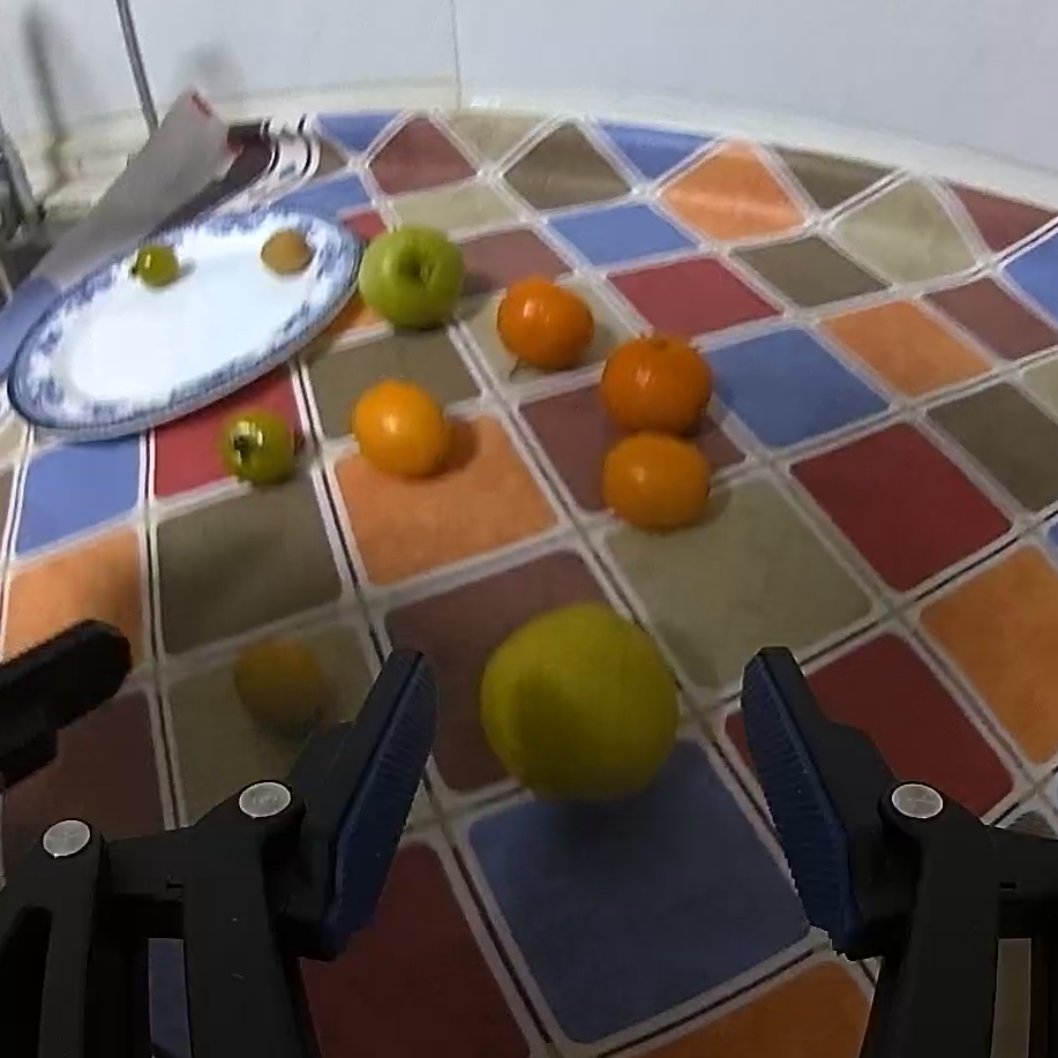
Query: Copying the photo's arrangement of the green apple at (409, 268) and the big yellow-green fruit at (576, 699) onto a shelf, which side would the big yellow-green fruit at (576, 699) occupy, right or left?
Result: Right
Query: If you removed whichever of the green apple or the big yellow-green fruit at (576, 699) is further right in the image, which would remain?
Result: The green apple
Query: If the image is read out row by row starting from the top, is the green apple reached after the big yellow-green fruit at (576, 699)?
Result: No
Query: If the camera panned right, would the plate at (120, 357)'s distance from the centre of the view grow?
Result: Yes
